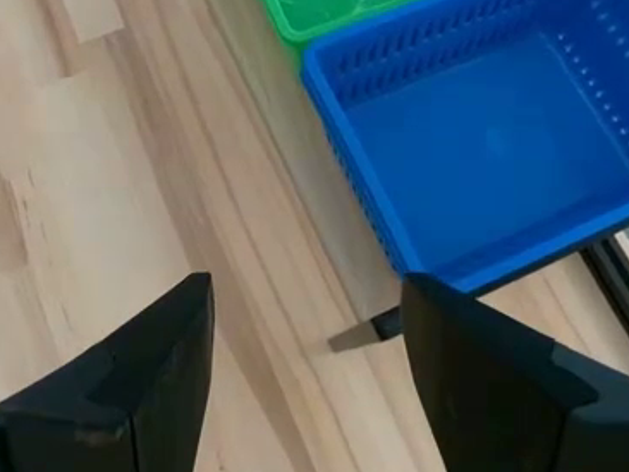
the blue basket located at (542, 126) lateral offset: Right: 12.8cm.
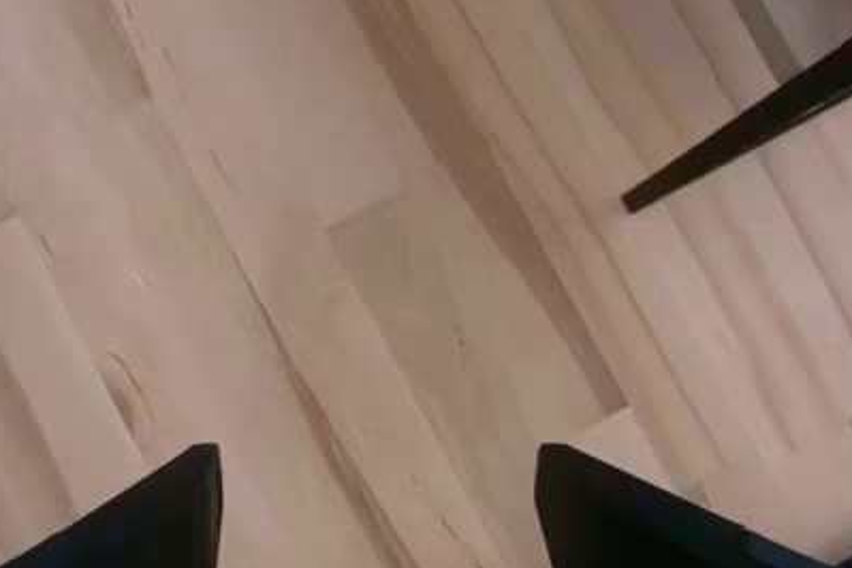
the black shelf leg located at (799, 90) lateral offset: Right: 13.4cm.
